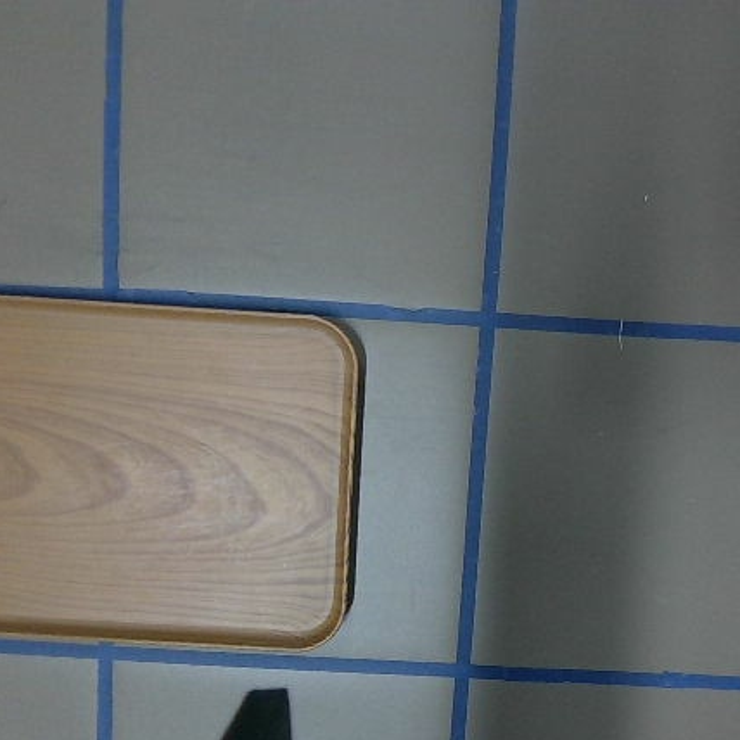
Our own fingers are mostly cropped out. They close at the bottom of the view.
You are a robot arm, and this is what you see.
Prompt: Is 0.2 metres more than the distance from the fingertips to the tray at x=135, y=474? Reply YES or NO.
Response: NO

